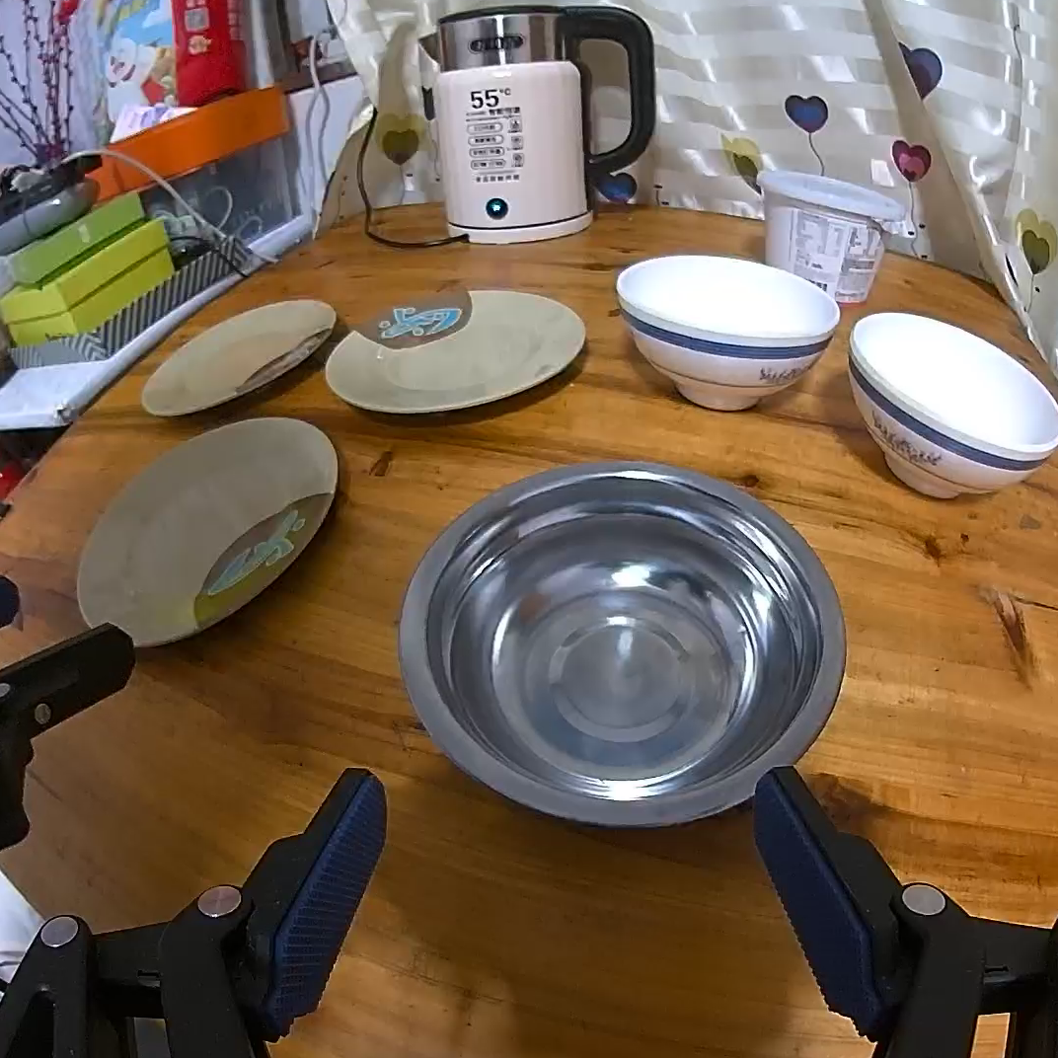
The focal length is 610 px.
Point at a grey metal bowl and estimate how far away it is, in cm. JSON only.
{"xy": [618, 642], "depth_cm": 20.7}
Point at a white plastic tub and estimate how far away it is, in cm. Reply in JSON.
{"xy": [826, 228], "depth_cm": 33.6}
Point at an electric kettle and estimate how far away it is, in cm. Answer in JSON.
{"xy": [519, 166], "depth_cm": 42.1}
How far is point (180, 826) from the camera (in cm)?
17.2
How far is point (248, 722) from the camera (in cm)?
19.7
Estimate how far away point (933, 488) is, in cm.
24.1
